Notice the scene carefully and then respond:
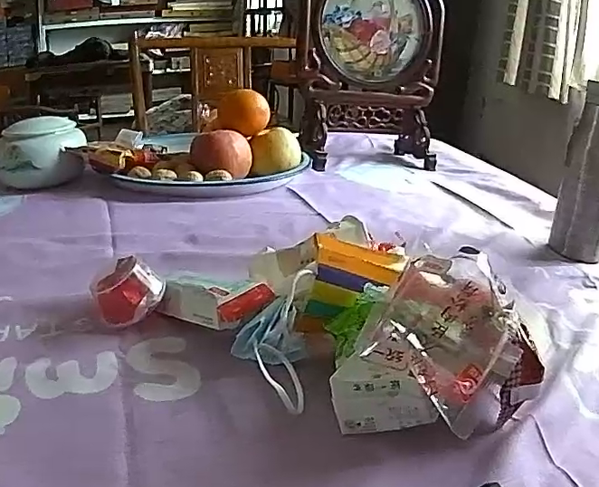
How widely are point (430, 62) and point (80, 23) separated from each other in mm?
4782

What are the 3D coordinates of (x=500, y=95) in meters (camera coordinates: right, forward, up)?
(0.742, 1.912, 0.562)

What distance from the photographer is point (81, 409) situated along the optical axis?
11.80 inches

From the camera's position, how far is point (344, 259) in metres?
0.363

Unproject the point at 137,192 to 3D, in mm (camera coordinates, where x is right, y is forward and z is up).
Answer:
(-209, 702, 70)

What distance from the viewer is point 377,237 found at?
1.974ft

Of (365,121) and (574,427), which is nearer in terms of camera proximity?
(574,427)

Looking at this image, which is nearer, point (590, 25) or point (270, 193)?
point (270, 193)

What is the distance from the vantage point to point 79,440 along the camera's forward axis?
0.276 meters

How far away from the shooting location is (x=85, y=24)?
15.552 feet

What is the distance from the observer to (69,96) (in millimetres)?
3861

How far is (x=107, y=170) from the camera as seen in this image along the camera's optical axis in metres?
0.704

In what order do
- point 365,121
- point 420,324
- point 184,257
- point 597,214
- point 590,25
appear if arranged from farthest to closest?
point 590,25 → point 365,121 → point 597,214 → point 184,257 → point 420,324

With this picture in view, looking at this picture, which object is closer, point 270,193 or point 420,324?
point 420,324

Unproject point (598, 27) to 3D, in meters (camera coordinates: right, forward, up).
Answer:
(0.925, 1.449, 0.697)

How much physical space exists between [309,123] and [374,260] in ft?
1.776

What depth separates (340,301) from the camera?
1.162ft

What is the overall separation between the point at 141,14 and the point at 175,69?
879 millimetres

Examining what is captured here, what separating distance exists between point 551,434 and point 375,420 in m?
0.113

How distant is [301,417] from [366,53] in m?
0.707

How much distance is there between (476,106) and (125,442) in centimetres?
202.6

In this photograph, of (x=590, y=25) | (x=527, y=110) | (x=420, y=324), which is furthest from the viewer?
(x=527, y=110)

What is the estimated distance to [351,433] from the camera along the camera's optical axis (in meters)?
0.301
